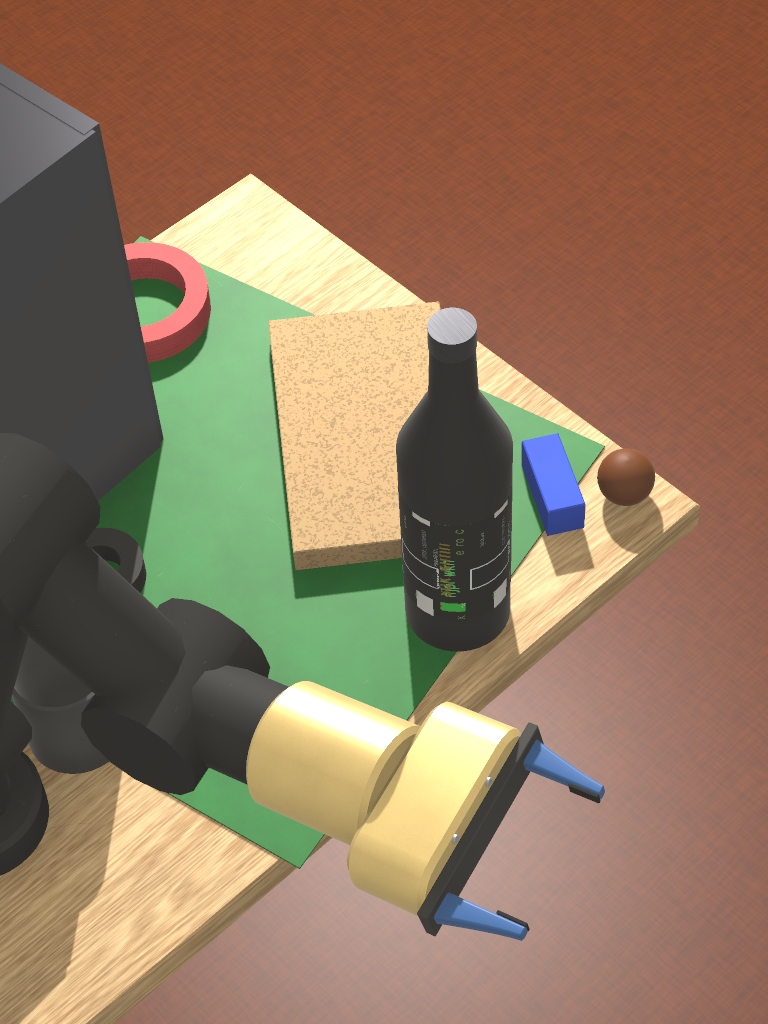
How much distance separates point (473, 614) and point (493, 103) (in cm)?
181.3

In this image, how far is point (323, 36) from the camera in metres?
3.168

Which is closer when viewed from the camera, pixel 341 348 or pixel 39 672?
pixel 39 672

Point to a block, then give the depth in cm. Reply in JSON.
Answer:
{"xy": [553, 484], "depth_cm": 147.0}

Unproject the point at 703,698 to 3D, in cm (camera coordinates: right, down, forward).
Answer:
(38.4, 22.4, 240.6)

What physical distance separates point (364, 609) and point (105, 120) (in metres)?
1.805

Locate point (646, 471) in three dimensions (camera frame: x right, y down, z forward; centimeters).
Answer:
(19.3, -3.0, 146.8)

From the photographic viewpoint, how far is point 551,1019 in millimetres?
2171

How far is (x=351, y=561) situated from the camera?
1.469m

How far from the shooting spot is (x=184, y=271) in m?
1.625

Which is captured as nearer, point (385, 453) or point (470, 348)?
point (470, 348)

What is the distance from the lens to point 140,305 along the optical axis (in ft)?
5.370

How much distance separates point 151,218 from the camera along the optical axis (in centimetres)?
293.8

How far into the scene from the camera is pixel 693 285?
2813 mm

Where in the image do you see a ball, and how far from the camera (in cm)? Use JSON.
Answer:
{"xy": [626, 477], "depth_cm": 146.4}

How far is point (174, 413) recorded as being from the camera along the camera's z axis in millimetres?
1566

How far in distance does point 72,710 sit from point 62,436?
0.734ft

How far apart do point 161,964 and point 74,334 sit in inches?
16.97

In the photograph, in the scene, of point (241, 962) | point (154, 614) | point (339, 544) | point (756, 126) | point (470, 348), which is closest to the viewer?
point (154, 614)
